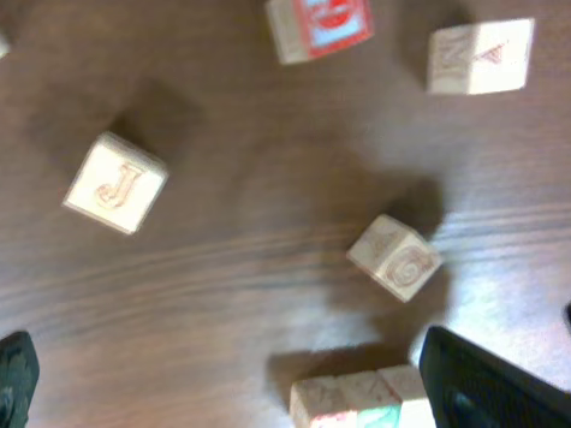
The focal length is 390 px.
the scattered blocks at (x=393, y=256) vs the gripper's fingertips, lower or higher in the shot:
Higher.
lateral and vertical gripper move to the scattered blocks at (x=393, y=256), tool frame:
Right: 8.4 centimetres, down: 3.6 centimetres.
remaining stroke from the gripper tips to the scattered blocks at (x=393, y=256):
9.9 centimetres.
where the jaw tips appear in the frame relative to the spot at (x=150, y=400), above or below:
Above.
